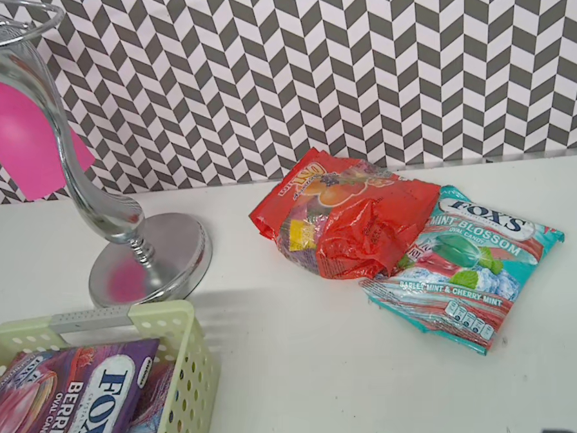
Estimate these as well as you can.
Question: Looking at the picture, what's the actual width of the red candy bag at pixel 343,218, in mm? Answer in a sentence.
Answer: The red candy bag at pixel 343,218 is roughly 162 mm across.

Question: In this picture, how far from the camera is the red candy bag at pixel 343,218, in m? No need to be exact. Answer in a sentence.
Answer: The camera is separated from the red candy bag at pixel 343,218 by 0.43 m.

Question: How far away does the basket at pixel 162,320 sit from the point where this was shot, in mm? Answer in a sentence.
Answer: Along the camera's viewing axis, the basket at pixel 162,320 is 365 mm out.

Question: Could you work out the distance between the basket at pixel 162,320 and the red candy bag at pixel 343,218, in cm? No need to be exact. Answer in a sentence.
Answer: From the basket at pixel 162,320 to the red candy bag at pixel 343,218 it is 19 cm.

